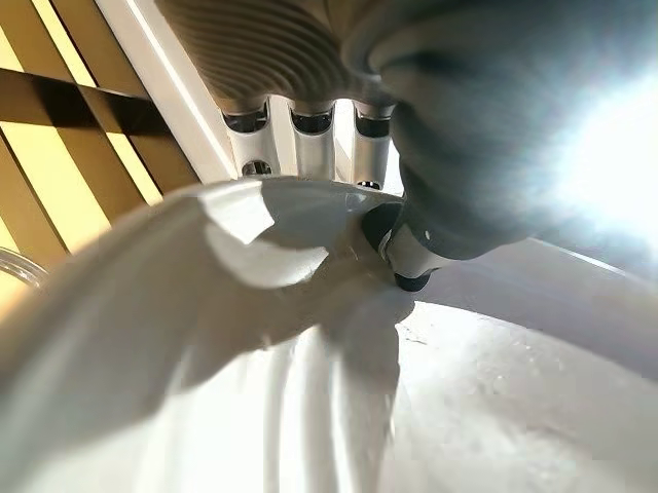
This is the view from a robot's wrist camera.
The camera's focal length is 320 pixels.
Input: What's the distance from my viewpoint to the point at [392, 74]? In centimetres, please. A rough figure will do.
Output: 6cm.
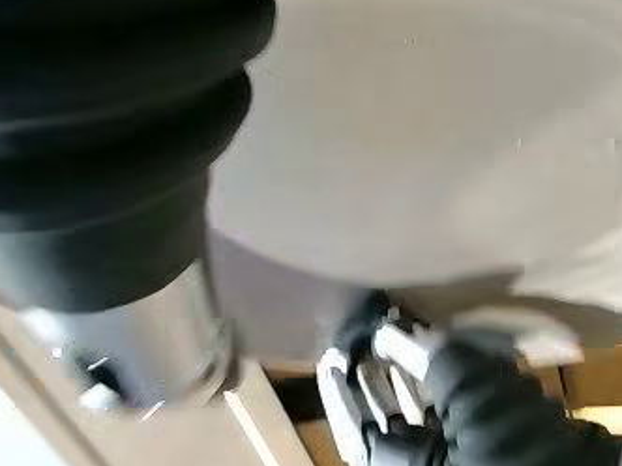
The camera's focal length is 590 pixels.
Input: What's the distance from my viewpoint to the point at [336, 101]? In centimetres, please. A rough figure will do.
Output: 21cm.
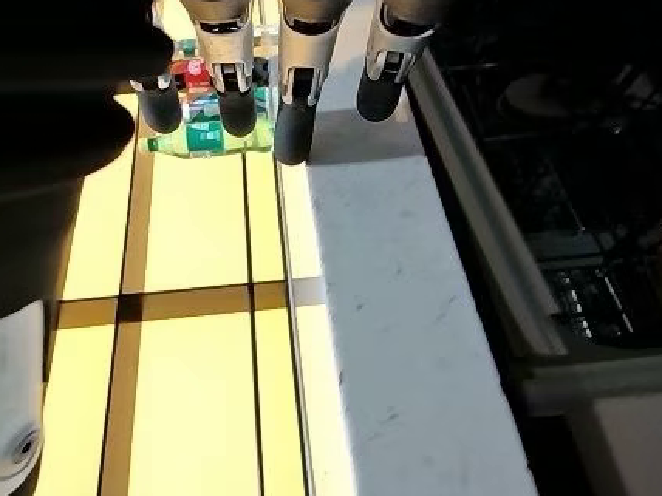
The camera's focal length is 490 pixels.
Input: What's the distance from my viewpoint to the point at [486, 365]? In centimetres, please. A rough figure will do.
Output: 11cm.
